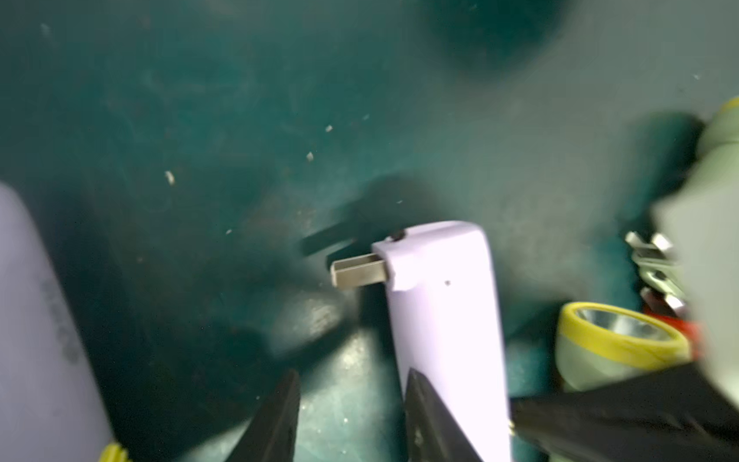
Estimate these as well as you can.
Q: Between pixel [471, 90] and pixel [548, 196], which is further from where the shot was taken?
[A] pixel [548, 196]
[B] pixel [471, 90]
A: [A] pixel [548, 196]
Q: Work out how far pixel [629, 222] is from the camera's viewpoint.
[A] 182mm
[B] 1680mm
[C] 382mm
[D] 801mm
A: [A] 182mm
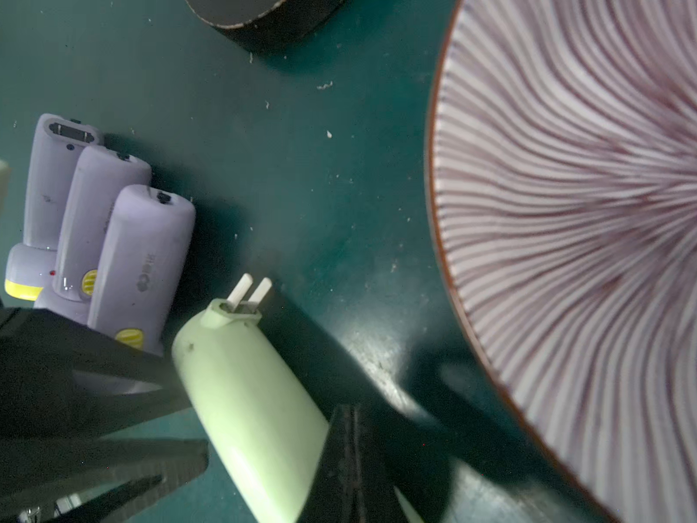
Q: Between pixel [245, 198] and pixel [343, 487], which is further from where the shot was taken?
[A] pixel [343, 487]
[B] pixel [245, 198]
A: [B] pixel [245, 198]
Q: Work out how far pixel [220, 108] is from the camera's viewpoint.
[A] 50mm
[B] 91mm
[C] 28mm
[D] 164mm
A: [D] 164mm
